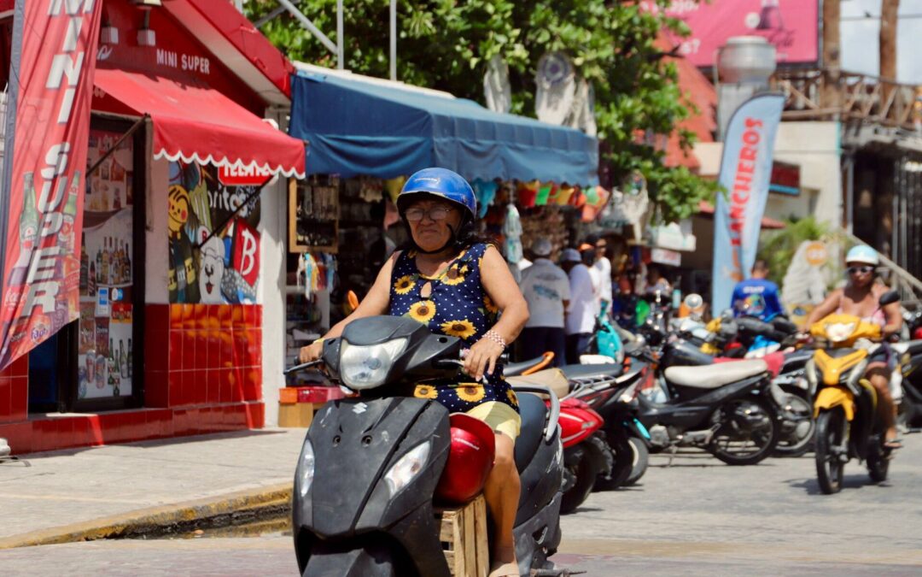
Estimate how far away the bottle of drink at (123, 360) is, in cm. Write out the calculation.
Edge pixels: (121, 338), (124, 378)
Real size ≈ 32.1 cm
Size in the image = √((124 − 121)² + (378 − 338)²) = 40 px
Focal length ≈ 1620 px
Depth = focal length × real size ÷ size in the image = 1620 × 32.1 ÷ 40 = 1300.0 cm
